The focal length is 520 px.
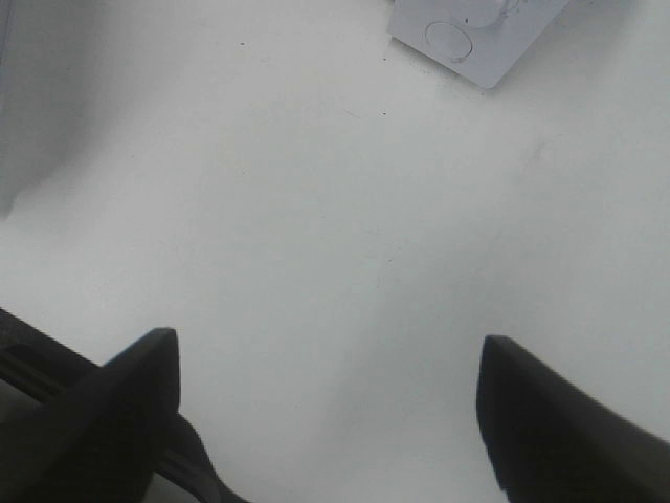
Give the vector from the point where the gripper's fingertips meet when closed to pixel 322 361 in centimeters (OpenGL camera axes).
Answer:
(-0.9, -5.9, -25.0)

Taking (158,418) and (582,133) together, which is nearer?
(158,418)

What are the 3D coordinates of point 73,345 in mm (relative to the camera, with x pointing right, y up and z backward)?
(-179, -77, -362)

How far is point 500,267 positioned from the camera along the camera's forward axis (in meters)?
0.393

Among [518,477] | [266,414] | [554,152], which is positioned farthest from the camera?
[554,152]

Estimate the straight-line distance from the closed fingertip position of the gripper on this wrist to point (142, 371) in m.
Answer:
0.044

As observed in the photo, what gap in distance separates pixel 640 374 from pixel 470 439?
0.448 feet

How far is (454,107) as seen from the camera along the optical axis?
412 millimetres

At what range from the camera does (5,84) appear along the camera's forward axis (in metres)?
0.388

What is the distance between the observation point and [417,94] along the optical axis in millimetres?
411

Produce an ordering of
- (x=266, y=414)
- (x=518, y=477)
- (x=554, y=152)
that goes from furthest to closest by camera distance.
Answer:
1. (x=554, y=152)
2. (x=266, y=414)
3. (x=518, y=477)

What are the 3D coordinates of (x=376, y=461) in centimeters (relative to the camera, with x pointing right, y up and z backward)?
(2.8, -15.6, -36.1)

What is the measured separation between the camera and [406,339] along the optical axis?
14.89 inches

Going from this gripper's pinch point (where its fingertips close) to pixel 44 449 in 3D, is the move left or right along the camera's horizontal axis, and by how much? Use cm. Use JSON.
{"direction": "left", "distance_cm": 3.8}

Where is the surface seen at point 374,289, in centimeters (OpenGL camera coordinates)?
(2.9, -4.2, -38.2)

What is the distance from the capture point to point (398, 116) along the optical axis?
407 millimetres

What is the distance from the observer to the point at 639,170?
41.6 cm

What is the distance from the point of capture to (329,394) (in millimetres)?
366

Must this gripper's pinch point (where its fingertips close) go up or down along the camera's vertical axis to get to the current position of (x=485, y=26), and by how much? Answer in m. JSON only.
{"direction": "up", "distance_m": 0.153}

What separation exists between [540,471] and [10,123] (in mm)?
415

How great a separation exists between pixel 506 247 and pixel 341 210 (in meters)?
0.127

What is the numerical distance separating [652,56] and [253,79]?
0.324m

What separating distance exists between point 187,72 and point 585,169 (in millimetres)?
315

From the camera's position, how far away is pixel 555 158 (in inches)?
16.18
